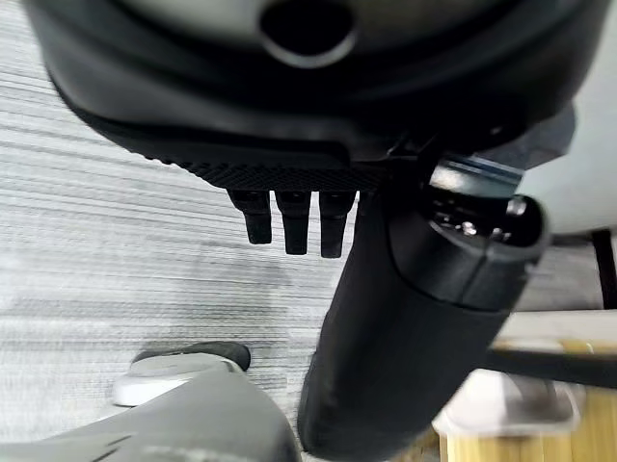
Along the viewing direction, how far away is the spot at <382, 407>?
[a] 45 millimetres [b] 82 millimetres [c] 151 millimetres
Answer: b
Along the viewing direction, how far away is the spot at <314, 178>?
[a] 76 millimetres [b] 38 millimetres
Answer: a
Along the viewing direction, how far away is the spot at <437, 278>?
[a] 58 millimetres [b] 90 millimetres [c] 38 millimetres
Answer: a
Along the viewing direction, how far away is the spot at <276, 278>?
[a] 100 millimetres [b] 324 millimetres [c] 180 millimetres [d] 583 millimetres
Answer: d
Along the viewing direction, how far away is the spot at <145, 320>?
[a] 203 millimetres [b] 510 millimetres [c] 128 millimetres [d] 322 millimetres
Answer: b
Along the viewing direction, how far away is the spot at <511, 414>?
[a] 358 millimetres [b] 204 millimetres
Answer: a
